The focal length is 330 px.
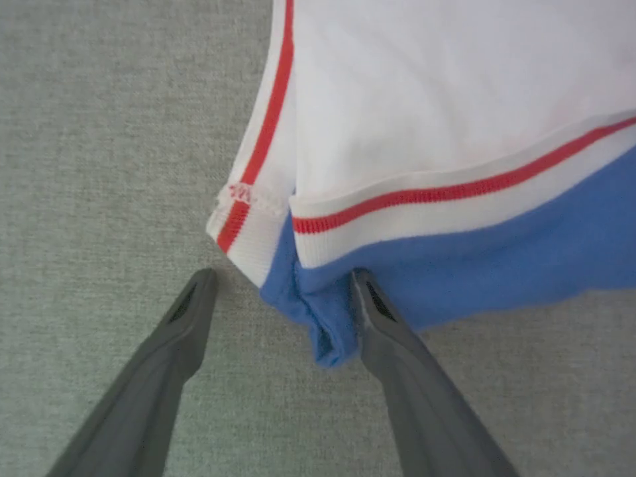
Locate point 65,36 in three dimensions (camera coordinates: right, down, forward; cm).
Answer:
(-8.8, -7.1, 10.4)

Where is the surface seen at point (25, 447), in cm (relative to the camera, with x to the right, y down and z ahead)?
(-9.3, 6.7, 9.6)

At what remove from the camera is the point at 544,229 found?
0.361 feet

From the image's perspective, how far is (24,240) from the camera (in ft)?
0.316

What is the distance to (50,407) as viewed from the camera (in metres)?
0.096

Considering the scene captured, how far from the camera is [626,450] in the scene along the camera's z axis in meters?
0.111

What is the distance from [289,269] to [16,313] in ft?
0.285

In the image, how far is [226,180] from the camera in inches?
3.94

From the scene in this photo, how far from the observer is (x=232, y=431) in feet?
0.329

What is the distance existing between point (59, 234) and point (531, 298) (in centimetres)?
15.1

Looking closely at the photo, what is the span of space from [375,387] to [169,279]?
2.80 inches

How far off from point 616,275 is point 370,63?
106 mm

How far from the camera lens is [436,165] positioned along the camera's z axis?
10.6 centimetres

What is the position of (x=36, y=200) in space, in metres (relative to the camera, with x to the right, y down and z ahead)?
(-0.090, -0.012, 0.097)

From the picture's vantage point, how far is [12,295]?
0.312 feet

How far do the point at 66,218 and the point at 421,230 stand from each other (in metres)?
0.111

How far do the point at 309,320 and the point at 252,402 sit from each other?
3.1 cm

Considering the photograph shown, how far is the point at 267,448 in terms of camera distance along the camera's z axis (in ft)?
0.332
